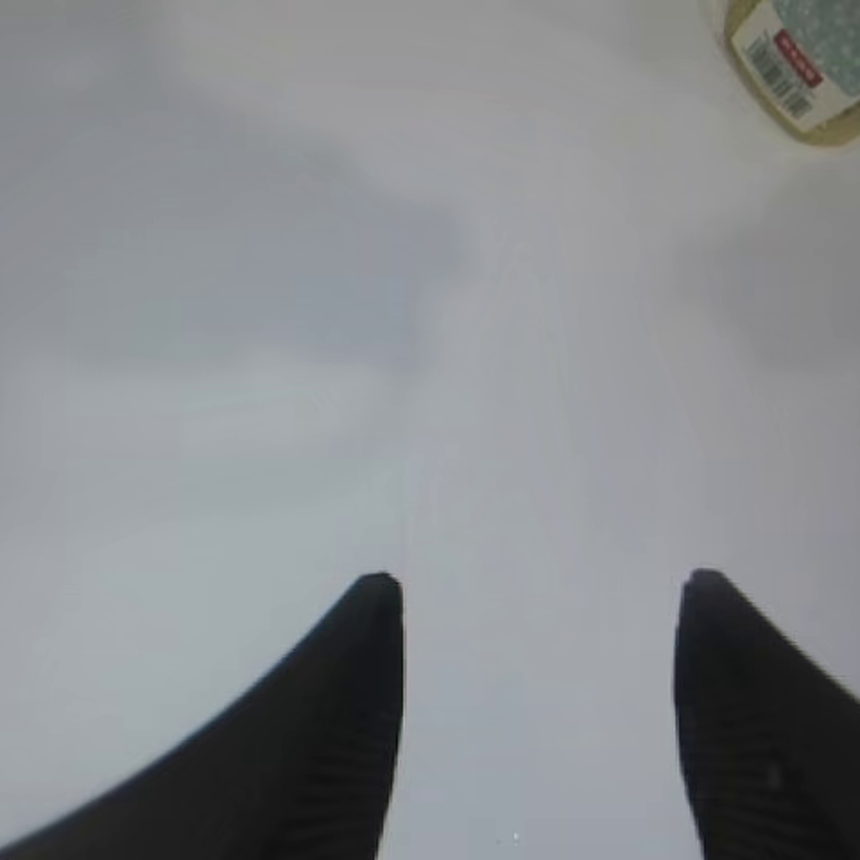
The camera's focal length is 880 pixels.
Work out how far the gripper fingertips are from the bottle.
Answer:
around 17.3 cm
